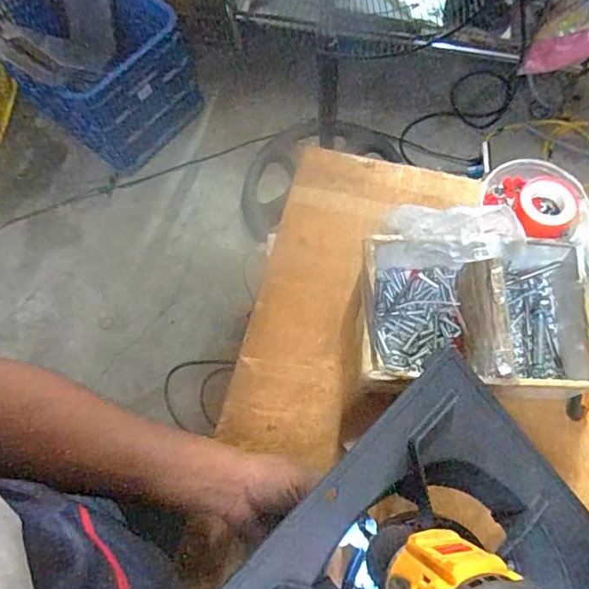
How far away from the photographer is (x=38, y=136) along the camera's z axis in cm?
163.5

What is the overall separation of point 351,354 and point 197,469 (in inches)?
7.87

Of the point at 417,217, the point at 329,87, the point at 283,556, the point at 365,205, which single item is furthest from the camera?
the point at 329,87

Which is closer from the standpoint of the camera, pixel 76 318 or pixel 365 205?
pixel 365 205

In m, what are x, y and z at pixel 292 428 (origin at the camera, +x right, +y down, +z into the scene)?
(0.000, 0.139, 0.548)

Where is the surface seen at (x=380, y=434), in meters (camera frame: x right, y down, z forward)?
(0.067, 0.107, 0.399)

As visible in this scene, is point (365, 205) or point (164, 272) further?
point (164, 272)

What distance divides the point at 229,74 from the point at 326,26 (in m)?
0.326

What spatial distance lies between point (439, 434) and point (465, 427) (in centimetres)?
2.3

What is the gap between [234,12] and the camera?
1.638 meters

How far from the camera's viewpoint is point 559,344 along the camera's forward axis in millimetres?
545

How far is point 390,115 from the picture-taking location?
1.662 metres

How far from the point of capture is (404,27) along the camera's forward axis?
5.000 ft

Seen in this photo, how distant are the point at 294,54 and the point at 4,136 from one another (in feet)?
2.915

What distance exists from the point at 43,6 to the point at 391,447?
5.588ft

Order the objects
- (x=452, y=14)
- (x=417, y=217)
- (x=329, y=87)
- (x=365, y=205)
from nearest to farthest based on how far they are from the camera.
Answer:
(x=417, y=217), (x=365, y=205), (x=452, y=14), (x=329, y=87)

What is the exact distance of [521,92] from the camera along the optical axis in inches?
60.74

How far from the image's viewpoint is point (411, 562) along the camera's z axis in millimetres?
285

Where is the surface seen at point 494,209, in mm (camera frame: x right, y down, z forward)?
(186, -78, 485)

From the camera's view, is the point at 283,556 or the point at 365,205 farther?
the point at 365,205

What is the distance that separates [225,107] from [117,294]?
658 mm

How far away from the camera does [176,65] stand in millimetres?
1507

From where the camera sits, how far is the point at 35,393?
0.423 metres
